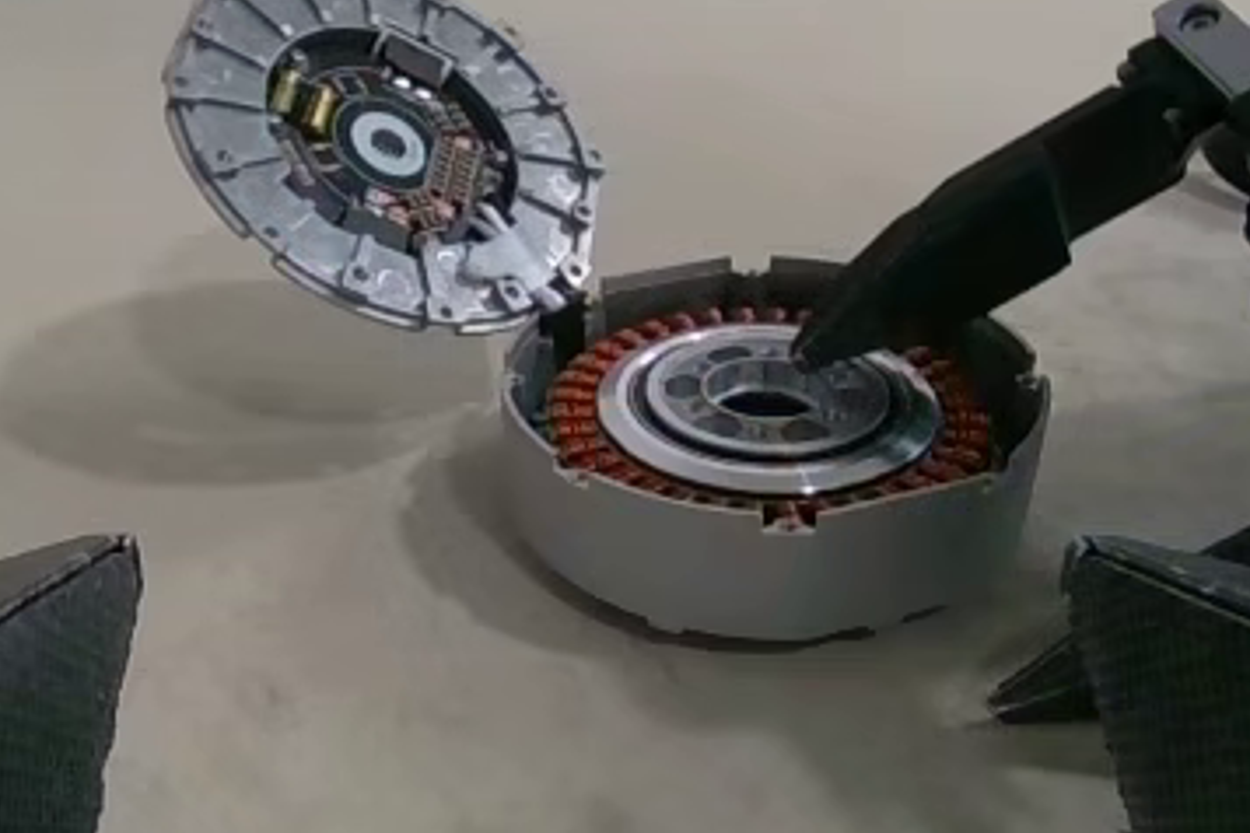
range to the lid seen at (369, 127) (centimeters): 27
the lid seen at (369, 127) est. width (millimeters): 87
